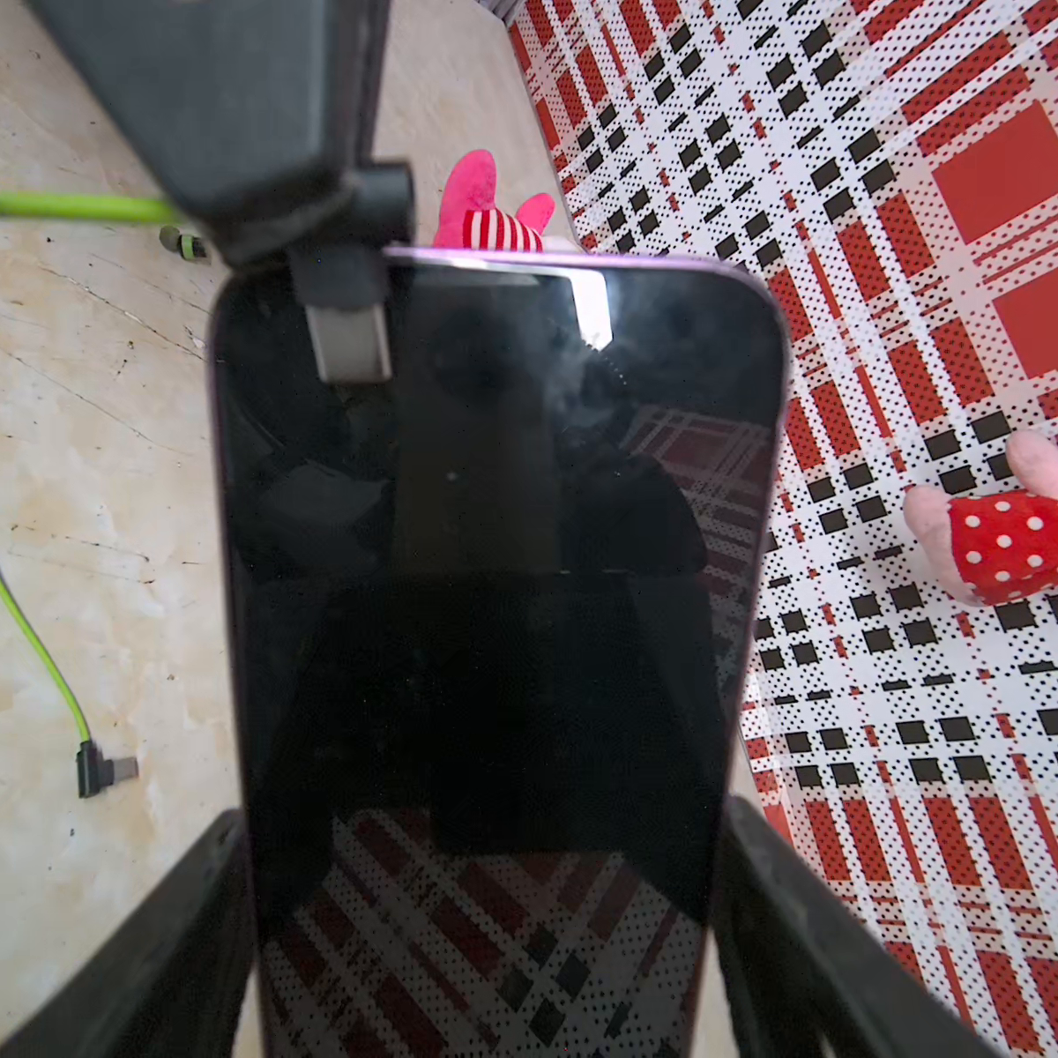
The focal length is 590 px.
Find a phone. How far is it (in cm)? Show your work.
Position in the image: (495, 523)
Opposite edges: (232, 652), (745, 652)
Span in pixels = 745 - 232 = 513 px
True span ≈ 7.2 cm
Depth = focal length × true span / span in pixels = 590 × 7.2 / 513 = 8.3 cm
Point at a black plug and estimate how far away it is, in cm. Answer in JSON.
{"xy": [101, 773], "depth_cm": 24.5}
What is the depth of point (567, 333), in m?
0.07
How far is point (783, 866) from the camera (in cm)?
7.8
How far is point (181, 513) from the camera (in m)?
0.30
